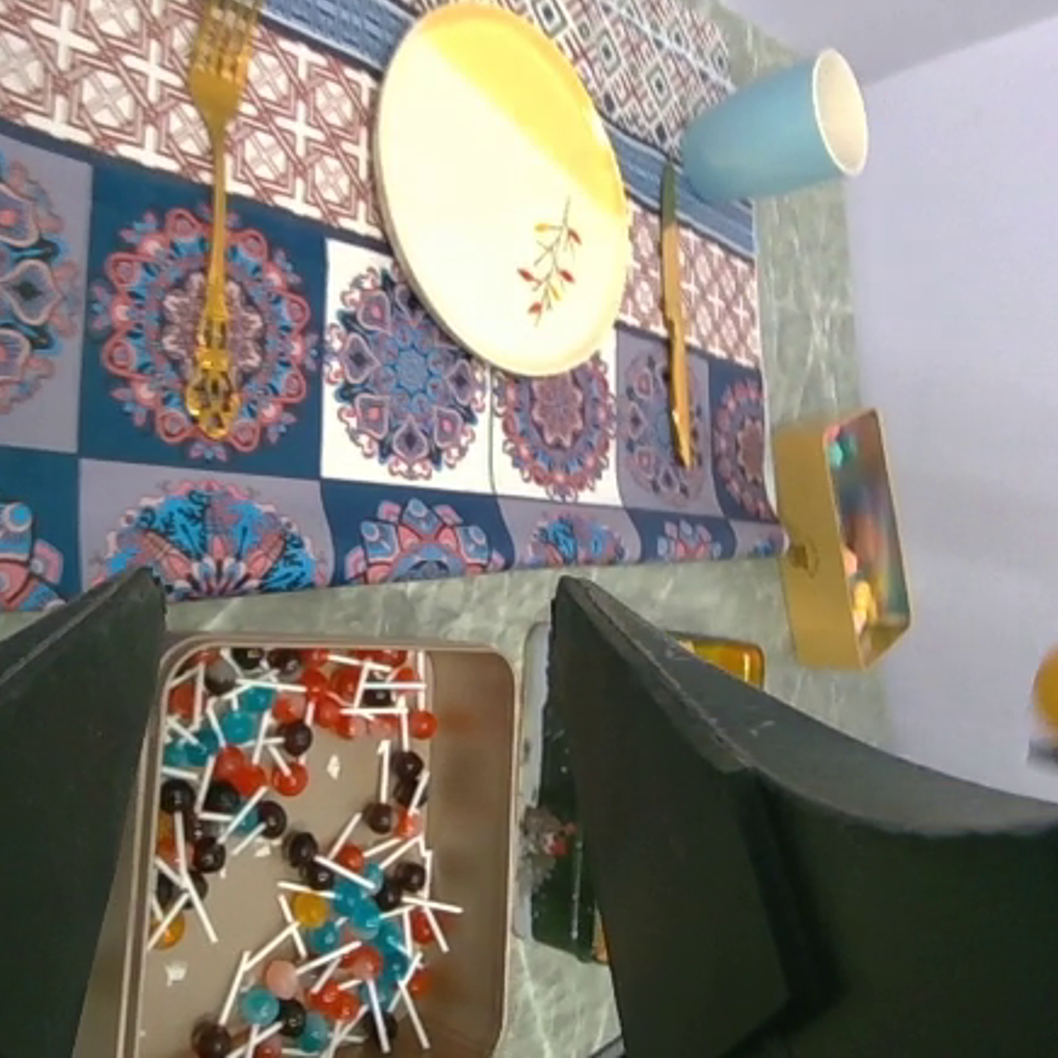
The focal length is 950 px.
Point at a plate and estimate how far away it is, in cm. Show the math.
Pixel: (498, 171)
Opposite edges: (430, 15), (570, 366)
Apparent size = √((570 - 430)² + (366 - 15)²) = 378 px
Physical size ≈ 20.5 cm
Depth = focal length × physical size / apparent size = 950 × 20.5 / 378 = 51.5 cm
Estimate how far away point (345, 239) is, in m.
0.459
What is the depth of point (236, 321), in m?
0.413
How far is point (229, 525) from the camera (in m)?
0.399
